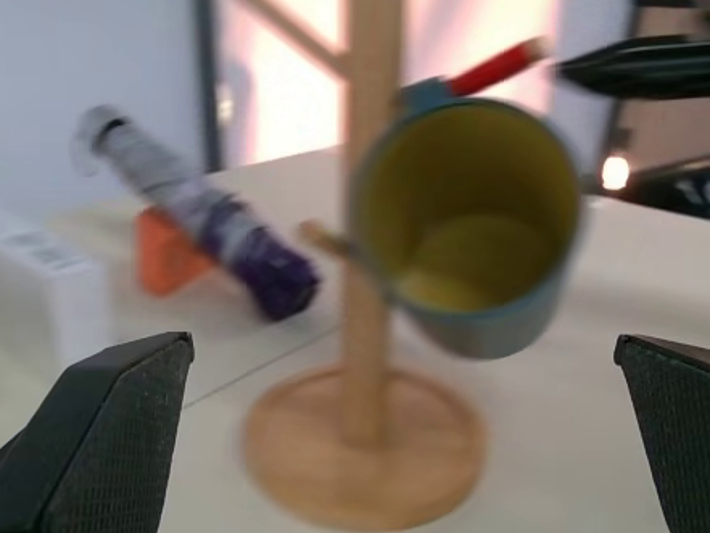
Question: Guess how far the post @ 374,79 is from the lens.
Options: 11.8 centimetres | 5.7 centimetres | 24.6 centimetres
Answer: 24.6 centimetres

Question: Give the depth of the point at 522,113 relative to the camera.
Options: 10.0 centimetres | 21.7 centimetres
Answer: 21.7 centimetres

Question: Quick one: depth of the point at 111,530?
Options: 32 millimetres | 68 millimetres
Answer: 68 millimetres

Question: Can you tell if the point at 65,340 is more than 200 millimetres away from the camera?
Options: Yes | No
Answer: Yes

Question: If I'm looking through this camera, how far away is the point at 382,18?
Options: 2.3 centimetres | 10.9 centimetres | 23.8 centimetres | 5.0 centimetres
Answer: 23.8 centimetres

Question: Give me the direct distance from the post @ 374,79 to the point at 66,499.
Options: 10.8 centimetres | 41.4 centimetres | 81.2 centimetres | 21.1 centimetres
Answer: 21.1 centimetres

